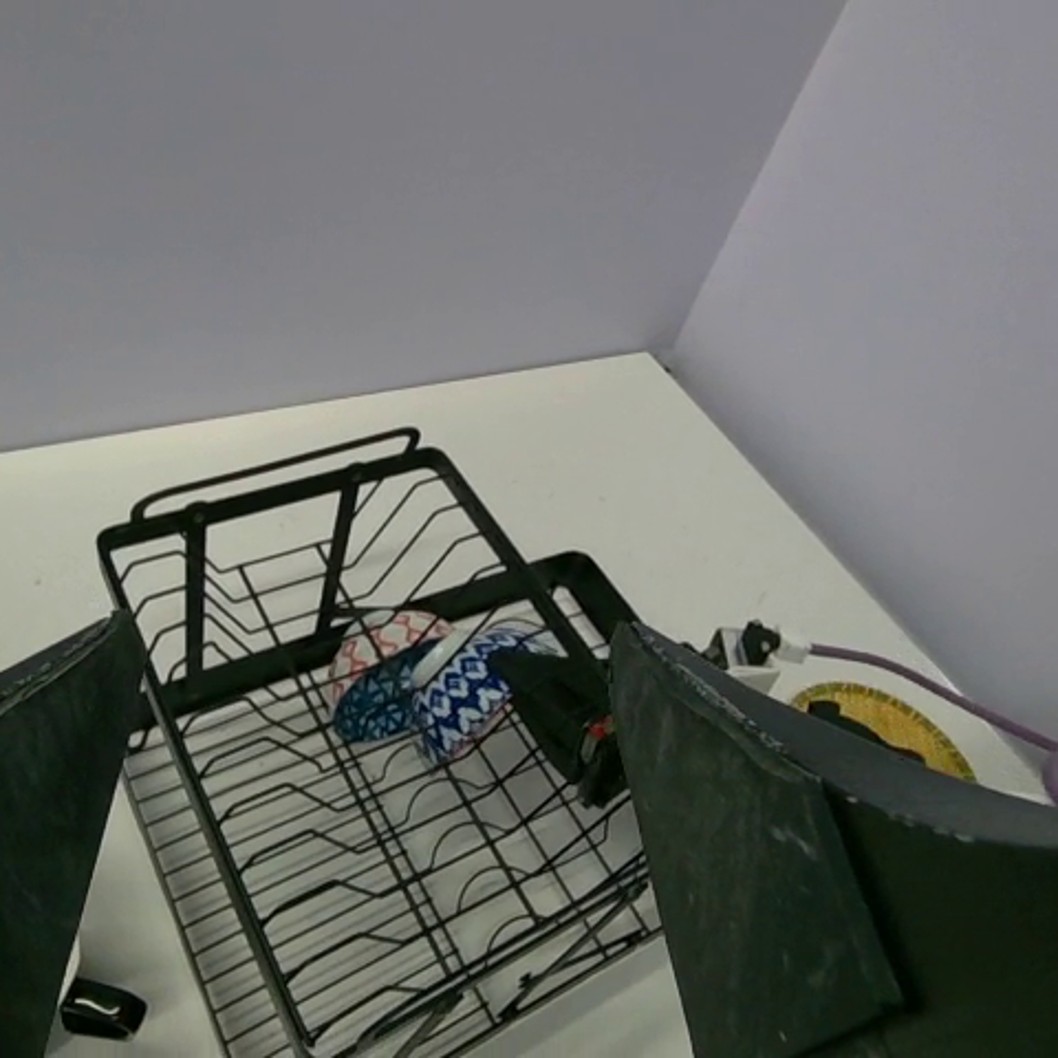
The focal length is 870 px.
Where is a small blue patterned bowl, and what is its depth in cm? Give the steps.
Position in the image: (461, 699)
Endpoints: (448, 660), (502, 709)
Size in pixels = √((502 - 448)² + (709 - 660)²) = 73 px
Physical size ≈ 4.4 cm
Depth = focal length · physical size / size in pixels = 870 · 4.4 / 73 = 52.4 cm
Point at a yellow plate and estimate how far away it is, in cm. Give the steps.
Position in the image: (898, 721)
Endpoints: (814, 688), (965, 756)
Size in pixels = √((965 - 814)² + (756 - 688)²) = 166 px
Physical size ≈ 13.9 cm
Depth = focal length · physical size / size in pixels = 870 · 13.9 / 166 = 72.8 cm
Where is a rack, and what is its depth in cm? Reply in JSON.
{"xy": [378, 902], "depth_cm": 57.0}
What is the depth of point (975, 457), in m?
0.795
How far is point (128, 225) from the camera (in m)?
0.669
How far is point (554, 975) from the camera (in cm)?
56.3
